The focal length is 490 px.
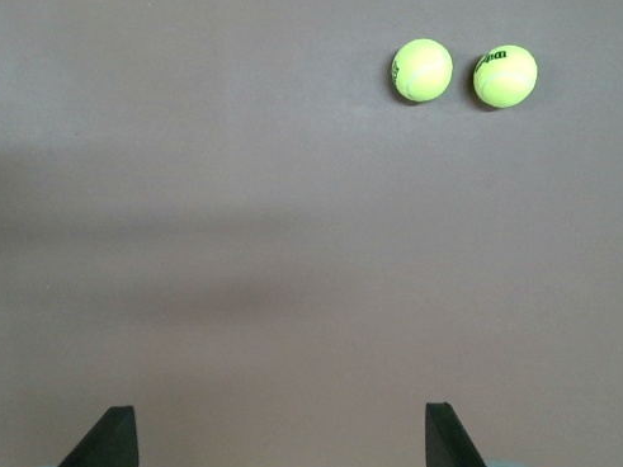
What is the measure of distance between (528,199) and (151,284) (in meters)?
0.496

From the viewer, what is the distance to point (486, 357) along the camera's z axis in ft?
2.146

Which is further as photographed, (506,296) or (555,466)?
(555,466)

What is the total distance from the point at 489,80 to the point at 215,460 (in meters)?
0.611

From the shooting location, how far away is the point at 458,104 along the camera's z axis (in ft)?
1.955

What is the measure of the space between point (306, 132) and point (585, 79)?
34.4cm

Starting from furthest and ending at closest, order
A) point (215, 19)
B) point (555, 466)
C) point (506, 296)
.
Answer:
point (555, 466) > point (506, 296) > point (215, 19)

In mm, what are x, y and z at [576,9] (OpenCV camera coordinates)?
(313, -265, 573)

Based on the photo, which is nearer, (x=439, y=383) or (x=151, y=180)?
(x=151, y=180)

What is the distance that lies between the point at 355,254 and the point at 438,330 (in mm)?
151

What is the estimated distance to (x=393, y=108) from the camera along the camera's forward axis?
598 mm

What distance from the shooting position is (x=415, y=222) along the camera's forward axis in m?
0.623

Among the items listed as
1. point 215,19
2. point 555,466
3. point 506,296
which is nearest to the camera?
point 215,19

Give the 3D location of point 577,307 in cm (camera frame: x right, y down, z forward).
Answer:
(35.0, 9.8, 64.0)

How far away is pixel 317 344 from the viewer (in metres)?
0.655

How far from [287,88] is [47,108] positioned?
29.8 centimetres

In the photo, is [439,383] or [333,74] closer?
[333,74]

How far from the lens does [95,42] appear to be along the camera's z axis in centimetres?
59.0

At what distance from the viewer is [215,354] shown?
0.661 meters

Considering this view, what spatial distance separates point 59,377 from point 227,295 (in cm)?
26.6

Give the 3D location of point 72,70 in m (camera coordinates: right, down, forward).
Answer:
(-0.291, -0.199, 0.596)

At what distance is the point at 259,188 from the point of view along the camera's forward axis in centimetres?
61.9

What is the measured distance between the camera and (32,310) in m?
0.654
